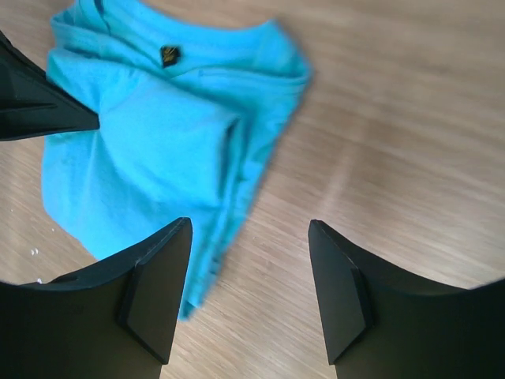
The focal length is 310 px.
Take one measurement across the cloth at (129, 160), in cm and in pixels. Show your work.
Physical size ≈ 22.2 cm
Edge pixels: (88, 251), (191, 24)
Size in the image = √((191 − 88)² + (251 − 24)²) = 249 px
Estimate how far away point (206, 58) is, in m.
0.23
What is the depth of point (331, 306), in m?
0.11
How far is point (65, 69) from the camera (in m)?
0.25
